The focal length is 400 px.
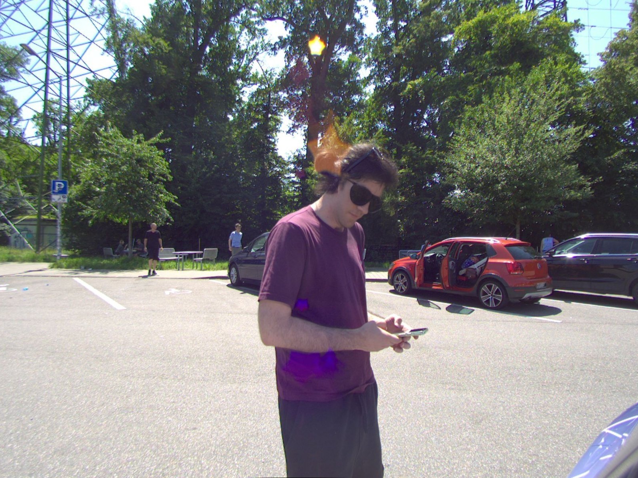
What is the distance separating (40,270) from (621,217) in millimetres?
26197

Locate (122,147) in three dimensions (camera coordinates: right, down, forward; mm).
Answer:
(-8945, -3993, 17488)

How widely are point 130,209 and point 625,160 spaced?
24291 mm

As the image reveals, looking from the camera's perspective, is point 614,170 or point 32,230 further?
point 32,230

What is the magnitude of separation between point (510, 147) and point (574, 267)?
28.9 ft

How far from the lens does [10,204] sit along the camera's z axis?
1486 inches

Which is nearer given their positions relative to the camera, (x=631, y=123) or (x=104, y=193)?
(x=104, y=193)

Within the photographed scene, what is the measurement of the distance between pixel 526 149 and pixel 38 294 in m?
19.2

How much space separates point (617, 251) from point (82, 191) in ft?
104

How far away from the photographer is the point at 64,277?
1325 cm

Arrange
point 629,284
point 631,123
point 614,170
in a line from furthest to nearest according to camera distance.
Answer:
point 631,123 > point 614,170 > point 629,284

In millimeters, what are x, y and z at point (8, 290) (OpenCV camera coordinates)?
(-8125, 1293, 9950)

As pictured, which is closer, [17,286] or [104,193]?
[17,286]

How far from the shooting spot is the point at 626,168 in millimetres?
19941

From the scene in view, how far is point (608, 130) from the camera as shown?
2215cm

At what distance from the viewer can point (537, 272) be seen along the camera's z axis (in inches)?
330

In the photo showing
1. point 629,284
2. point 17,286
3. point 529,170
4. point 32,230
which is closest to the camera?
point 629,284

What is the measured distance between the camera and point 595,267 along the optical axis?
960cm

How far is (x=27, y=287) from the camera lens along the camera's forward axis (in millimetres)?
10172

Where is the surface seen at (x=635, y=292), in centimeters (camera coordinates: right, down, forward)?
(694, 113, 910)

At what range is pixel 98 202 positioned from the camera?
16997 millimetres

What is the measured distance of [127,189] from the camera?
59.6ft

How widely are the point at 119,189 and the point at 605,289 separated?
702 inches
